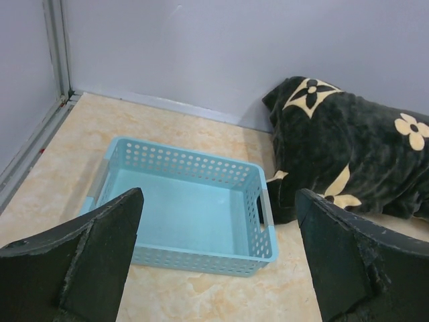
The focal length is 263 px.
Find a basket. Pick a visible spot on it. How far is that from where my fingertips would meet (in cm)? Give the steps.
Where the fingertips would meet: pixel (219, 195), depth: about 14.9 cm
Basket: pixel (191, 218), depth: about 49.6 cm
Forward = object depth - fingertip depth = 49.6 - 14.9 = 34.7 cm
Right of the fingertips: about -5.1 cm
Down from the fingertips: about 8.9 cm
Total distance = sqrt(forward^2 + right^2 + down^2) = sqrt(34.7^2 + (-5.1)^2 + 8.9^2) = 36.2 cm
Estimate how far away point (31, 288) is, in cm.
6.2
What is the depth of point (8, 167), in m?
0.474
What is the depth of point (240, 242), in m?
0.489
